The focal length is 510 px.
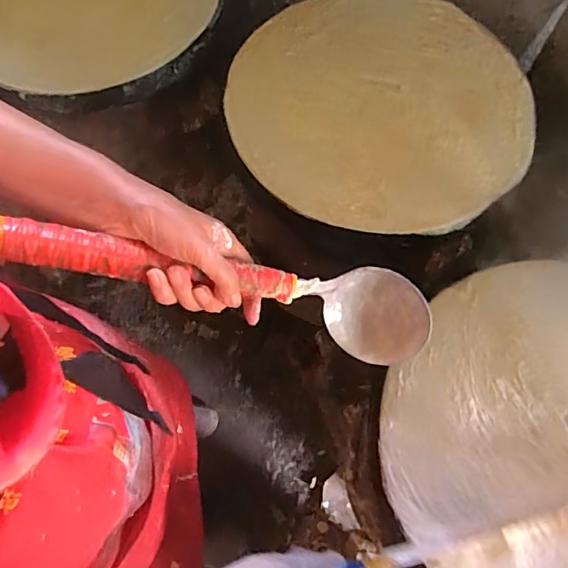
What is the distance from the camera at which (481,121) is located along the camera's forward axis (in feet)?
2.14

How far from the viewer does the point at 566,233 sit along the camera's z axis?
0.54 metres

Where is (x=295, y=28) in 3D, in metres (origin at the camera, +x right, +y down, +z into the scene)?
(0.015, -0.347, 0.707)

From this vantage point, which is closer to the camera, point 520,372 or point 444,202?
point 520,372

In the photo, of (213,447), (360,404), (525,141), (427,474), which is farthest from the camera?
(213,447)

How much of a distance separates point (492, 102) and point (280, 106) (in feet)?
0.90

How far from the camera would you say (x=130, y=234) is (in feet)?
1.23

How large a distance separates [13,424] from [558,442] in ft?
1.58

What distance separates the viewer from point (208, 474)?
1.30 m

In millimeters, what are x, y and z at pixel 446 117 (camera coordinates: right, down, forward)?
(202, -207, 648)

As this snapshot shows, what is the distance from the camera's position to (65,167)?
36.6 centimetres

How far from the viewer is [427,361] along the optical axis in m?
0.54

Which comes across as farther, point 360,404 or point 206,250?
point 360,404

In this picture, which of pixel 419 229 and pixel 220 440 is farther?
pixel 220 440

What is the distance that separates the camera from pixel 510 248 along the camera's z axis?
0.58m

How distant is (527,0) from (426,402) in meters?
0.66

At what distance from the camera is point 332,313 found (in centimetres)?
49.0

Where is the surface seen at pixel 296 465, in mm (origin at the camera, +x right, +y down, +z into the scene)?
(32, 458, 1294)

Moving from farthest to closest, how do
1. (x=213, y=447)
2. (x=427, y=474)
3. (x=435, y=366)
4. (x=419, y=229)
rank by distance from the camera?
(x=213, y=447) → (x=419, y=229) → (x=435, y=366) → (x=427, y=474)

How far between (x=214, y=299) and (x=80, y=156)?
5.55 inches

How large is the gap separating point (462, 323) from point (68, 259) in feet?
1.32

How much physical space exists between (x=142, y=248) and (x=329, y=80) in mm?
414

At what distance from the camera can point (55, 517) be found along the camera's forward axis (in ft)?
1.15
